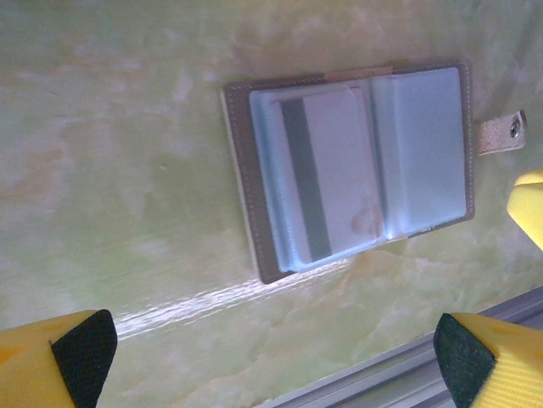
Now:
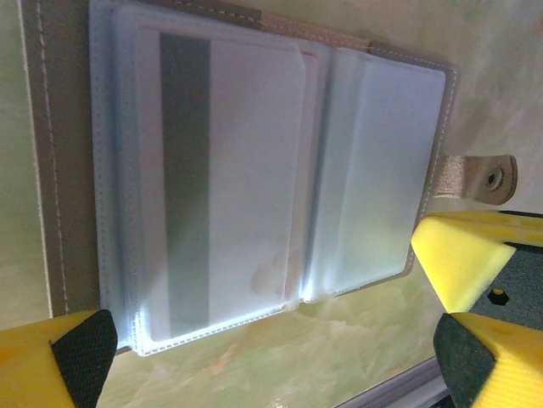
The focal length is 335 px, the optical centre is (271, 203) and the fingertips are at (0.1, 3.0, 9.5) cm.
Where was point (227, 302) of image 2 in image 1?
[340, 239]
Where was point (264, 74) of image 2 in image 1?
[332, 106]
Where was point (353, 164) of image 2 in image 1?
[402, 147]
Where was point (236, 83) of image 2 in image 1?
[319, 115]
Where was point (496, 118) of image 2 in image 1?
[524, 82]
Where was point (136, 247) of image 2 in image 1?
[285, 210]
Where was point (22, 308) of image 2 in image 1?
[236, 248]
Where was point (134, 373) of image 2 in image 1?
[291, 291]
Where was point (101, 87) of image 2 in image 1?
[259, 134]
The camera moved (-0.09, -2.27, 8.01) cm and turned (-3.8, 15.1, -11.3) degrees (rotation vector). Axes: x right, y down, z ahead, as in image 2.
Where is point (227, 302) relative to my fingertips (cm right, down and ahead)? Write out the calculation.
Match in image 1: (340, 239)
Lens distortion: small
Without the rotation = (340, 239) rotated by (3.8, -15.1, 11.3) degrees = (245, 220)
Disparity in y = 220 - 302 = -82 px
Pixels from centre = 220 - 203 = 17 px
Depth = (focal length × move down - pixels from centre × move ahead) / disparity = (335 × (-2.27) - 17 × 8.01) / (-82) = (-760.45 - 136.17) / (-82) = -896.62 / (-82) = 10.9 cm
Right of the camera = (x - centre x) × depth / focal length = (227 - 271) × 10.9 / 335 = -1.4 cm
Down from the camera = (y - centre y) × depth / focal length = (302 - 203) × 10.9 / 335 = 3.2 cm
From the fingertips = (right, down, depth) - fingertips = (-1.4, 3.2, 10.9) - (0.1, 3.0, 9.5) = (-1.5, 0.2, 1.4) cm
If I closed now, would that point be between the fingertips? maybe
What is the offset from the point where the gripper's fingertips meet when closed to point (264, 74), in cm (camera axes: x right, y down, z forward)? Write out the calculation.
Match in image 1: (332, 106)
Lens distortion: small
Without the rotation = (332, 106) rotated by (3.8, -15.1, 11.3) degrees = (264, 89)
Disparity in y = 89 - 74 = 15 px
Pixels from centre = 89 - 203 = -114 px
Depth = (focal length × move down - pixels from centre × move ahead) / disparity = (335 × (-2.27) - (-114) × 8.01) / 15 = (-760.45 - (-913.14)) / 15 = 152.69 / 15 = 10.2 cm
Right of the camera = (x - centre x) × depth / focal length = (264 - 271) × 10.2 / 335 = -0.2 cm
Down from the camera = (y - centre y) × depth / focal length = (74 - 203) × 10.2 / 335 = -3.9 cm
From the fingertips = (right, down, depth) - fingertips = (-0.2, -3.9, 10.2) - (0.1, 3.0, 9.5) = (-0.3, -6.9, 0.7) cm
If I closed now, would that point be between the fingertips? no
